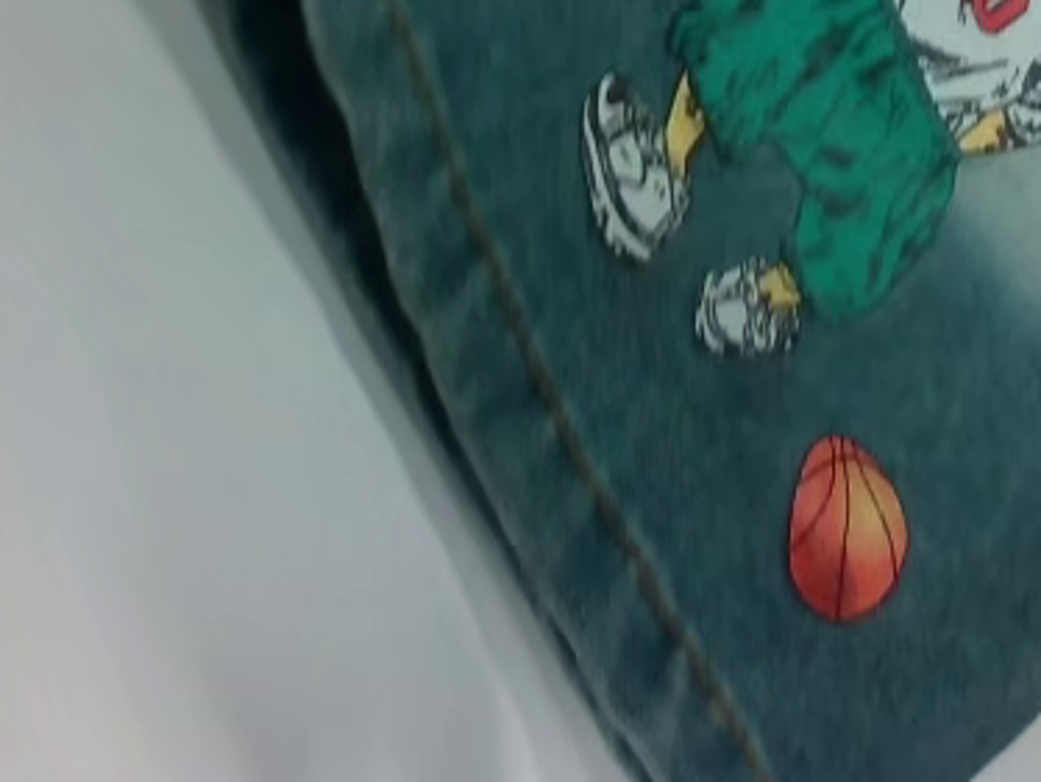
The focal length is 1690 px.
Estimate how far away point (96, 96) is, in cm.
17.4
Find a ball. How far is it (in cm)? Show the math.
Position in the image: (850, 535)
Edges: (842, 622), (857, 444)
Span in the image = √((857 - 842)² + (622 - 444)²) = 179 px
Physical span ≈ 2.5 cm
Distance = focal length · physical span / span in the image = 1690 · 2.5 / 179 = 23.6 cm
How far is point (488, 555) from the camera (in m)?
0.20
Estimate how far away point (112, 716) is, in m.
0.17
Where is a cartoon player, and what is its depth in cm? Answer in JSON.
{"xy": [889, 48], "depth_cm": 26.5}
